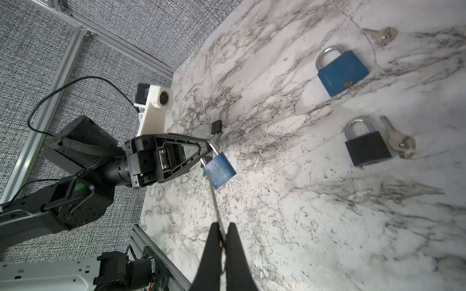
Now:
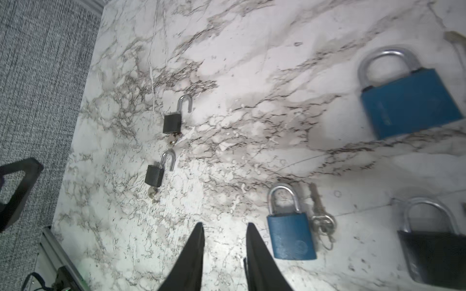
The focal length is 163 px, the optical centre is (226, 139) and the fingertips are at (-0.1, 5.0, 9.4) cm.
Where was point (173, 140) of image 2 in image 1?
[217, 137]
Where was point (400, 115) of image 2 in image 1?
[337, 79]
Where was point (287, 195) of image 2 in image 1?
[286, 146]
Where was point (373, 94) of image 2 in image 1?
[322, 72]
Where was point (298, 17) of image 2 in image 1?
[285, 45]
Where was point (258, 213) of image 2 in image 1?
[270, 163]
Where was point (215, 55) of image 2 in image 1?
[240, 80]
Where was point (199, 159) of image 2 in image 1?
[233, 143]
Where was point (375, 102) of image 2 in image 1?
[323, 76]
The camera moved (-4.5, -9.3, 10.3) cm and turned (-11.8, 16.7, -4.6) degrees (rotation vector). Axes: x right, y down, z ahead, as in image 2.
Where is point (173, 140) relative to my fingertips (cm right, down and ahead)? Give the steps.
In image 1: (217, 137)
Lens distortion: small
Corrected for the turn = (217, 137) rotated by (11.8, -16.7, 4.6) degrees = (168, 99)
Parallax in y = 99 - 140 = -41 px
Pixels from centre = 99 - 139 = -40 px
Depth = (focal length · move down - pixels from centre · move ahead) / parallax = (163 · (-9.3) - (-40) · 10.3) / (-41) = (-1515.9 - (-412)) / (-41) = -1103.9 / (-41) = 26.9 cm
Right of the camera = (x - centre x) · depth / focal length = (173 - 226) · 26.9 / 163 = -8.7 cm
Down from the camera = (y - centre y) · depth / focal length = (140 - 139) · 26.9 / 163 = 0.2 cm
From the fingertips = (right, down, depth) - fingertips = (-8.7, 0.2, 26.9) - (-0.1, 5.0, 9.4) = (-8.6, -4.8, 17.5) cm
Would the fingertips close on that exact spot? no
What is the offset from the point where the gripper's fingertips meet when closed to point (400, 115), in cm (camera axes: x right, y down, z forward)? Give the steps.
In image 1: (337, 79)
Lens distortion: small
Corrected for the turn = (337, 79) rotated by (11.8, -16.7, 4.6) degrees = (289, 57)
Parallax in x = 289 - 400 = -111 px
Pixels from centre = 289 - 226 = 63 px
Depth = (focal length · move right - pixels from centre · move ahead) / parallax = (163 · (-4.5) - 63 · 10.3) / (-111) = (-733.5 - 648.9) / (-111) = -1382.4 / (-111) = 12.5 cm
Right of the camera = (x - centre x) · depth / focal length = (400 - 226) · 12.5 / 163 = 13.3 cm
Down from the camera = (y - centre y) · depth / focal length = (115 - 139) · 12.5 / 163 = -1.8 cm
From the fingertips = (right, down, depth) - fingertips = (13.3, -1.8, 12.5) - (-0.1, 5.0, 9.4) = (13.4, -6.8, 3.1) cm
Would the fingertips close on that exact spot? no
